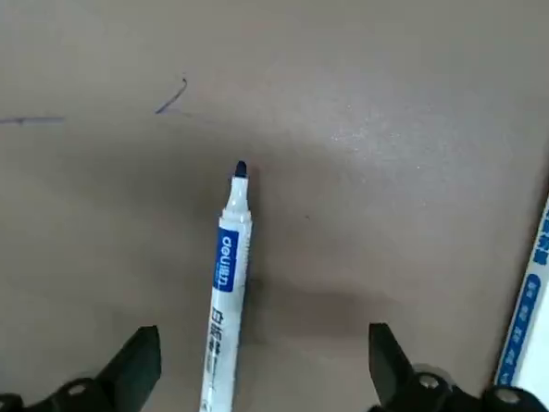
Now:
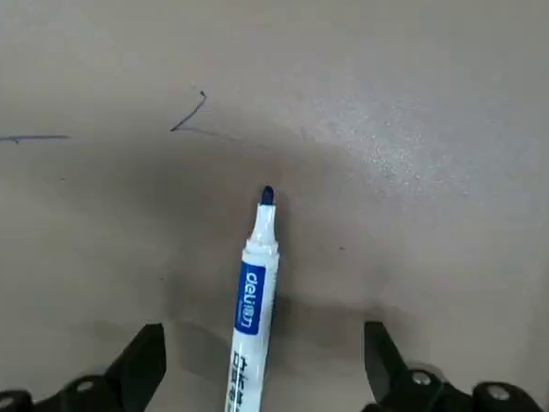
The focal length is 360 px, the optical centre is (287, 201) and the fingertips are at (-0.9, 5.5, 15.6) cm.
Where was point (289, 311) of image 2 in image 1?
[263, 286]
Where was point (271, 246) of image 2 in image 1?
[245, 214]
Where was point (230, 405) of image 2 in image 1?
[210, 355]
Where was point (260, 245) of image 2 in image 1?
[235, 212]
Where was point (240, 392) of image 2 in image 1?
[218, 342]
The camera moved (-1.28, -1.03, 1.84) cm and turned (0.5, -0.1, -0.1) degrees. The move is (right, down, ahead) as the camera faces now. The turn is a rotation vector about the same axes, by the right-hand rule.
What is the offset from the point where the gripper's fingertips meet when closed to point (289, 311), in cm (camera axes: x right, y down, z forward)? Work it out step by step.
Match in image 1: (263, 286)
Lens distortion: small
Corrected for the turn = (263, 286) rotated by (-0.5, 0.1, 0.1) degrees = (263, 289)
Shift in x = 263 - 289 = -26 px
Pixels from centre = 263 - 287 = -24 px
Depth = (focal length * move right - pixels from centre * move ahead) / shift = (360 * (-1.28) - (-24) * 1.84) / (-26) = (-460.8 - (-44.16)) / (-26) = -416.64 / (-26) = 16.0 cm
Right of the camera = (x - centre x) * depth / focal length = (289 - 287) * 16.0 / 360 = 0.1 cm
Down from the camera = (y - centre y) * depth / focal length = (311 - 201) * 16.0 / 360 = 4.9 cm
Offset = (right, down, depth) - fingertips = (0.1, 4.9, 16.0) - (-0.9, 5.5, 15.6) = (1.0, -0.6, 0.4) cm
Is that point where the fingertips would close? maybe
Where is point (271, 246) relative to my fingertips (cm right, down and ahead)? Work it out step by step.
Match in image 1: (245, 214)
Lens distortion: small
Corrected for the turn = (245, 214) rotated by (-0.5, 0.1, 0.1) degrees = (246, 217)
Shift in y = 217 - 246 = -29 px
Pixels from centre = 217 - 201 = 16 px
Depth = (focal length * move down - pixels from centre * move ahead) / shift = (360 * (-1.03) - 16 * 1.84) / (-29) = (-370.8 - 29.44) / (-29) = -400.24 / (-29) = 13.8 cm
Right of the camera = (x - centre x) * depth / focal length = (271 - 287) * 13.8 / 360 = -0.6 cm
Down from the camera = (y - centre y) * depth / focal length = (246 - 201) * 13.8 / 360 = 1.7 cm
Offset = (right, down, depth) - fingertips = (-0.6, 1.7, 13.8) - (-0.9, 5.5, 15.6) = (0.3, -3.8, -1.8) cm
Is that point where the fingertips would close? no
